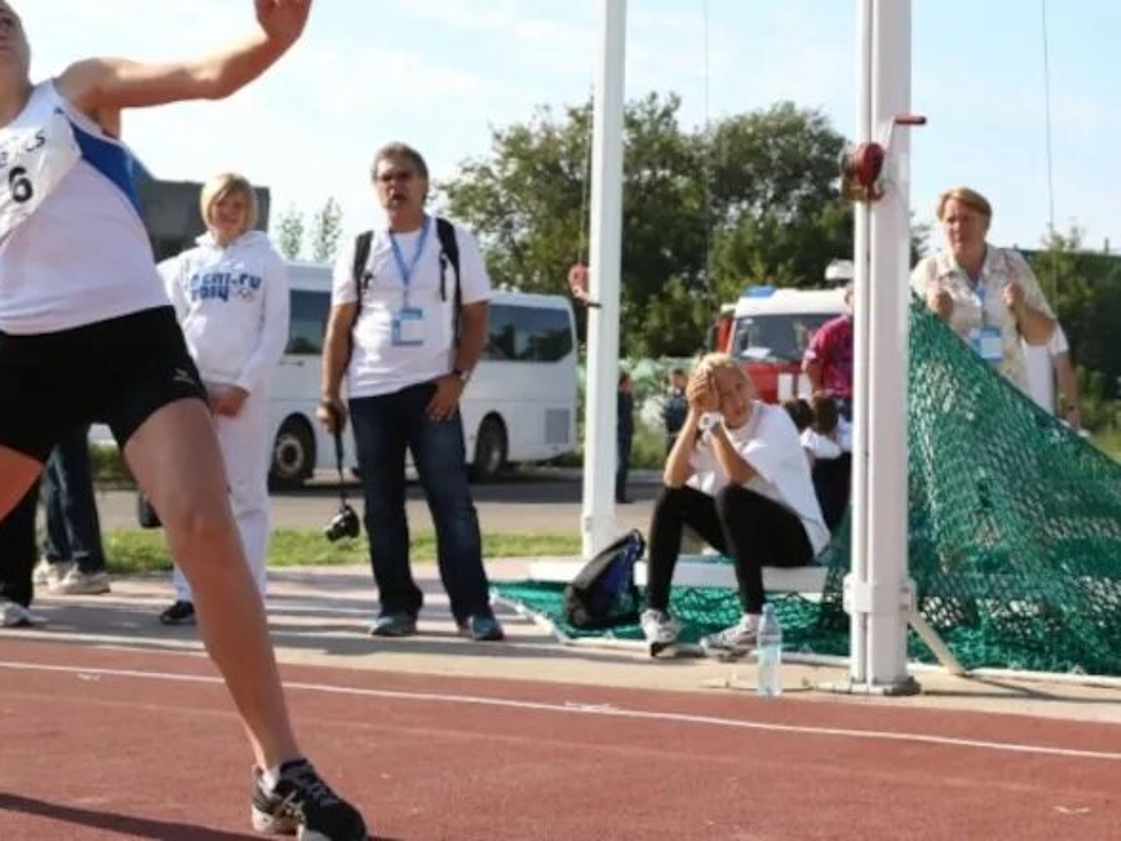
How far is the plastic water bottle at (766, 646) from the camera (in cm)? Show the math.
Edge pixels: (769, 606), (766, 696)
Real size ≈ 32.1 cm
Size in the image = √((769 − 766)² + (696 − 606)²) = 90 px
Focal length ≈ 2600 px
Depth = focal length × real size / size in the image = 2600 × 32.1 / 90 = 927.3 cm
